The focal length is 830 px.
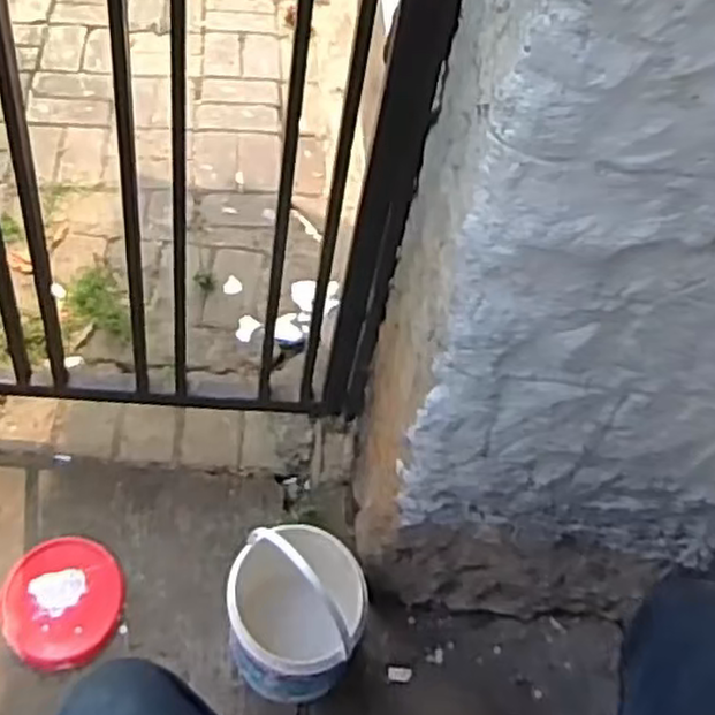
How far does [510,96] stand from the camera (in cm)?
68.3

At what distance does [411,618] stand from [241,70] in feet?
4.711

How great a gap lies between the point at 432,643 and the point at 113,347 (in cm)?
74.4

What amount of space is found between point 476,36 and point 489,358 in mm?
332

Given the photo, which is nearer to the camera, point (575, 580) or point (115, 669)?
point (115, 669)

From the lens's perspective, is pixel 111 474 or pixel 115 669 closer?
pixel 115 669

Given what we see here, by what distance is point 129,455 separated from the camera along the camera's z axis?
149.2cm

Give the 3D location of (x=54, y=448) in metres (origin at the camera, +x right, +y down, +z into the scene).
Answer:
(-0.535, 0.151, 1.469)

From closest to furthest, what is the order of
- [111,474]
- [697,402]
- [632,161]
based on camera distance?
[632,161] → [697,402] → [111,474]

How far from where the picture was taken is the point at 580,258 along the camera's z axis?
0.791m

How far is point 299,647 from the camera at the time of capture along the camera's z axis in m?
1.188

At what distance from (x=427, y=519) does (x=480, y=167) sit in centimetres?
58.3

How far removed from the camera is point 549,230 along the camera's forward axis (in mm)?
761

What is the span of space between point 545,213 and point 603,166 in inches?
2.58

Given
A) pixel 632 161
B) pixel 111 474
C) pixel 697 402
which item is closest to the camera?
pixel 632 161

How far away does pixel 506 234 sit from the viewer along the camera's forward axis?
2.538 ft

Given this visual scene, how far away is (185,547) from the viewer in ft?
4.686

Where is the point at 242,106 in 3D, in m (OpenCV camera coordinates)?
(-0.301, -0.663, 2.084)

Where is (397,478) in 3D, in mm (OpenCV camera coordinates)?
(45, 143, 1149)

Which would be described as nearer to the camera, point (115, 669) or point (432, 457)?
point (115, 669)

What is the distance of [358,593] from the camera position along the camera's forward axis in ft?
4.057

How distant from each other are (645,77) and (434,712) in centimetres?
106.0

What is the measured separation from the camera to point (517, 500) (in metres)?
1.175
